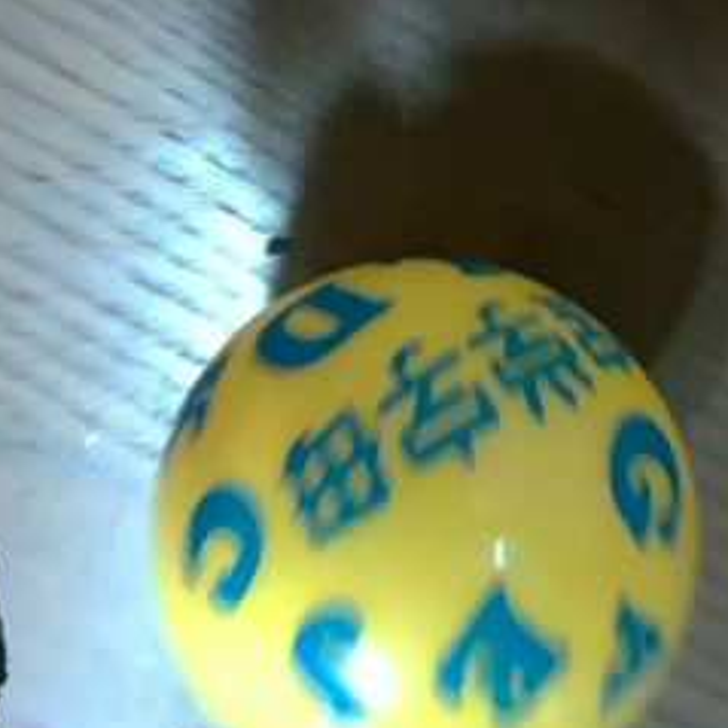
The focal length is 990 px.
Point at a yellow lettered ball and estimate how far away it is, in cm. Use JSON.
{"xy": [427, 540], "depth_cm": 9.2}
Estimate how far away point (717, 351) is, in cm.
15.1
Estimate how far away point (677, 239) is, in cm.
14.3
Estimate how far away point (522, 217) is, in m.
0.143
